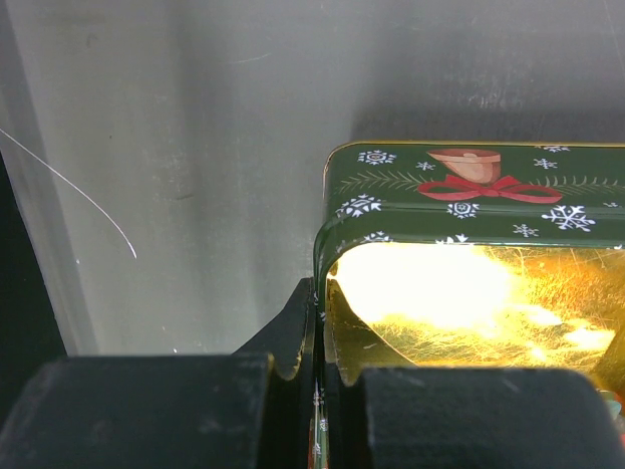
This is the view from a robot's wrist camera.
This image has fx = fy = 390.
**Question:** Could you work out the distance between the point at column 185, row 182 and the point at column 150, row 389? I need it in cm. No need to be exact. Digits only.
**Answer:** 14

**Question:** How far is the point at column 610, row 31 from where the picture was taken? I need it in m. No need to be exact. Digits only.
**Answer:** 0.14

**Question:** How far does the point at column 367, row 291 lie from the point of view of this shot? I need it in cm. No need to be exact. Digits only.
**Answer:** 16

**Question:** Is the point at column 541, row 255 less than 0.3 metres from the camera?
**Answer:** yes

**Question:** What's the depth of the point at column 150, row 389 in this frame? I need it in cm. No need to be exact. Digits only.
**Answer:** 3

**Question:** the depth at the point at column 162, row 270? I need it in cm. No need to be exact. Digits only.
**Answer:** 18

